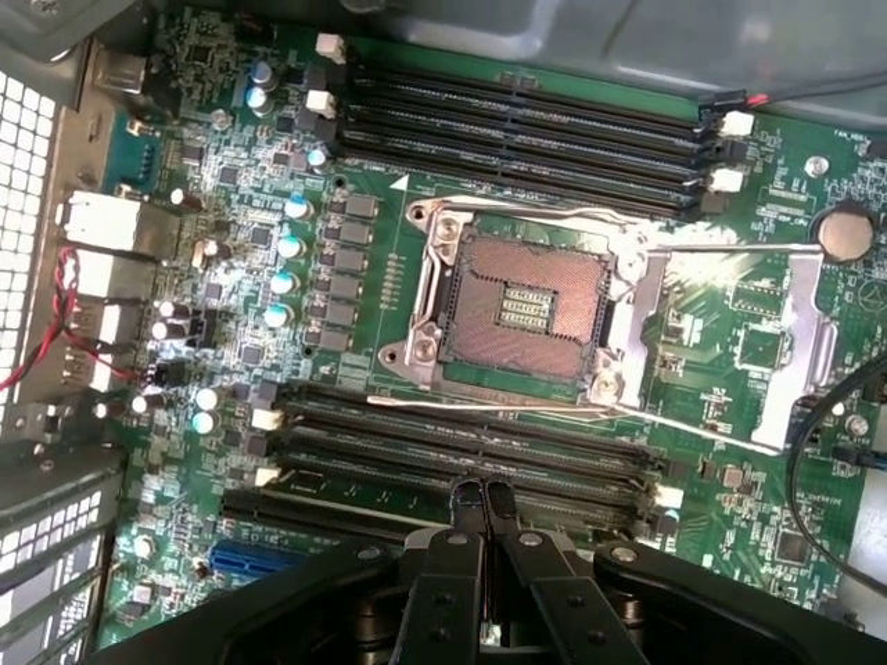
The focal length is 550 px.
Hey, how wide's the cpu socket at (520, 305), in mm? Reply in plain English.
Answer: The cpu socket at (520, 305) has a width of 58 mm.
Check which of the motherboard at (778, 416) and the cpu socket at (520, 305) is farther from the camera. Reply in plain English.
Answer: Looking at the motherboard at (778, 416) and the cpu socket at (520, 305), the one further back is the cpu socket.
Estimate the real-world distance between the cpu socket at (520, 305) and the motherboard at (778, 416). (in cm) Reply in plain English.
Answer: The distance separating the cpu socket at (520, 305) and the motherboard at (778, 416) is roughly 9.3 cm.
